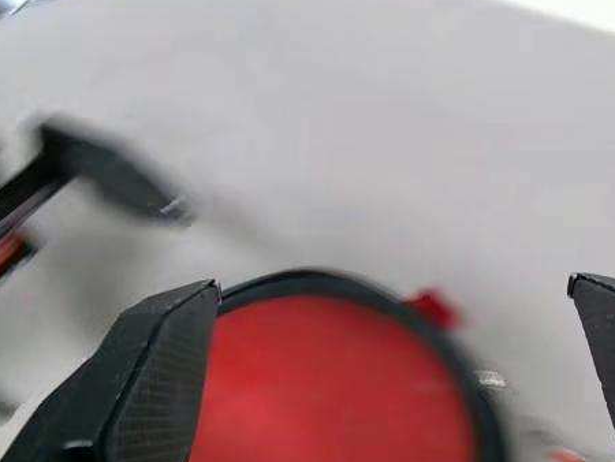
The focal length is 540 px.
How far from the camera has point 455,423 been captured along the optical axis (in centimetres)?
18.5

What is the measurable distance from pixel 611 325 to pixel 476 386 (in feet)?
0.38

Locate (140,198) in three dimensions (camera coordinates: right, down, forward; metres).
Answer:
(-0.062, -0.012, 0.205)

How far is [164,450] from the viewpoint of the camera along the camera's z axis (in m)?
0.07

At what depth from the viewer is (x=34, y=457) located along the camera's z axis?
0.06 metres

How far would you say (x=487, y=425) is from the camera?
0.18m

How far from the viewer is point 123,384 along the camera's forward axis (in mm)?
65

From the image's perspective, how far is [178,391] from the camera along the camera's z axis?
80mm

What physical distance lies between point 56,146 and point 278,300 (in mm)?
108

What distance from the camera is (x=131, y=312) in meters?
0.08

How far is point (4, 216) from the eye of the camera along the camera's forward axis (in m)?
0.21

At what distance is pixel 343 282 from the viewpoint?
0.23m

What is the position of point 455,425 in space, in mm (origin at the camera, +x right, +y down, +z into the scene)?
(52, 69, 185)

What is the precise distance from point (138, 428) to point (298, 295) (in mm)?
167

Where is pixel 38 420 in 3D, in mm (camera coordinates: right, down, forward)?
(-31, 22, 63)

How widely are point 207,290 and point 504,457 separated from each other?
0.14m
